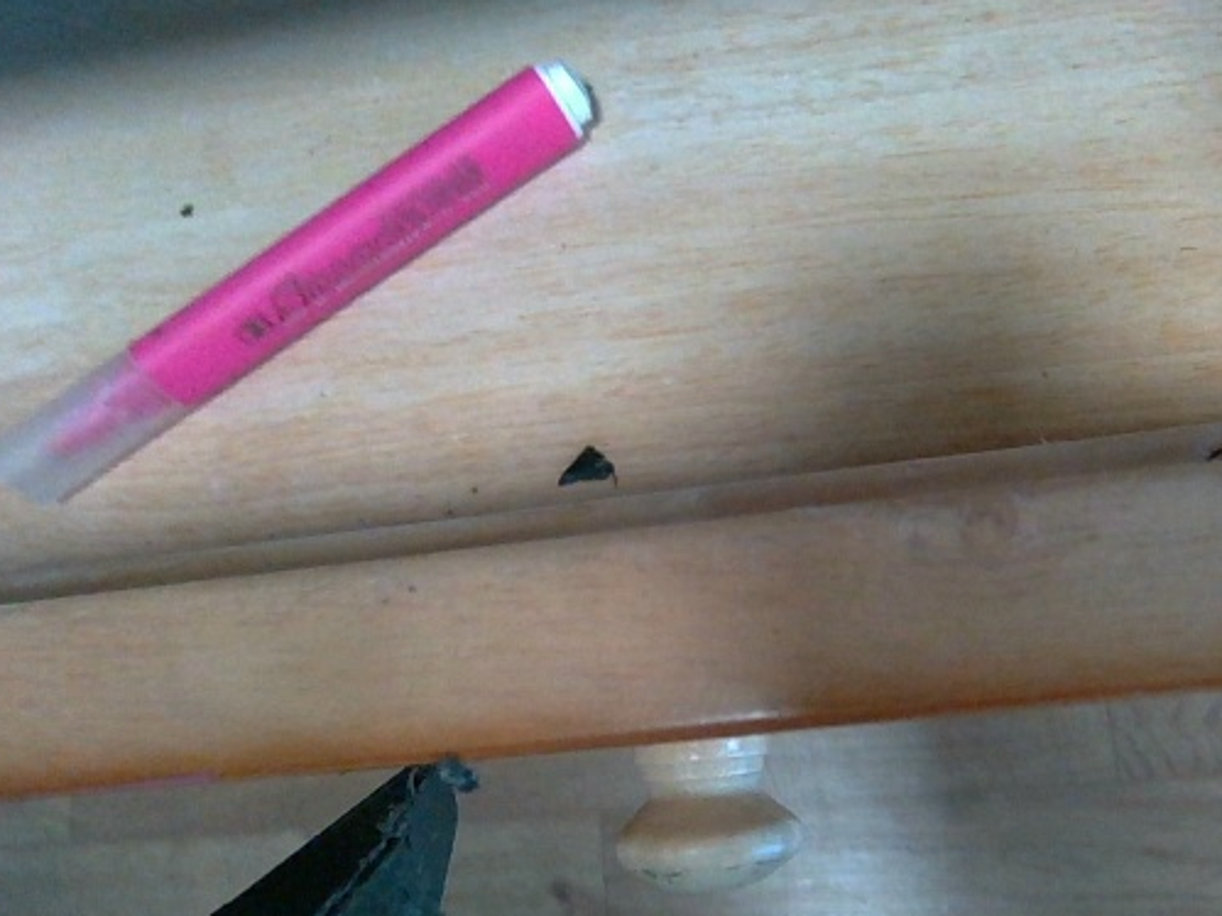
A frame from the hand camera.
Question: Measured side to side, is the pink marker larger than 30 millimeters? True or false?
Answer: False.

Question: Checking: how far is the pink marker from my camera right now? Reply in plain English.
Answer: The depth is 185 millimeters.

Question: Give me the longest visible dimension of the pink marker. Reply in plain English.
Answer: Somewhere around 137 millimeters.

